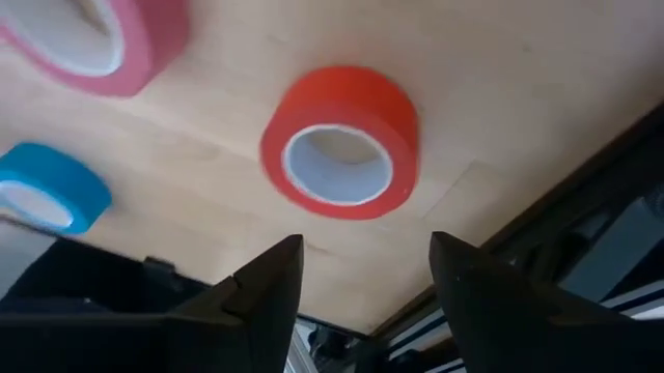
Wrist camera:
Comparing the red tape roll at [344, 98] with the pink roll at [102, 42], which one lies closer to the fingertips of the gripper? Format: JSON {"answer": "red tape roll"}
Can you tell me whether moving the gripper 40 millimeters forward would leave its fingertips short of the blue tape roll at [47, 180]? Format: JSON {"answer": true}
To place the blue tape roll at [47, 180] at the red tape roll at [344, 98], which direction across the image would it travel, left or right? Format: JSON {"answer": "right"}
